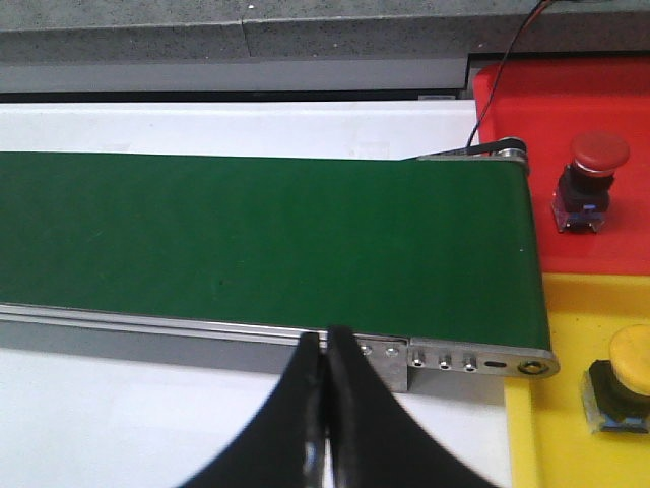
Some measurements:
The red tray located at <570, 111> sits 19 inches from the camera.
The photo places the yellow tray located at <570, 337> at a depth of 14 inches.
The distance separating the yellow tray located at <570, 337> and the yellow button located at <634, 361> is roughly 4 inches.
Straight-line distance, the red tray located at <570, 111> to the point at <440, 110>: 5 inches.
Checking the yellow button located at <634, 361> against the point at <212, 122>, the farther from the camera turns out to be the point at <212, 122>.
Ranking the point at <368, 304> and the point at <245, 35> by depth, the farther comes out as the point at <245, 35>.
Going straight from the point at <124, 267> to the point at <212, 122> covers 10 inches.
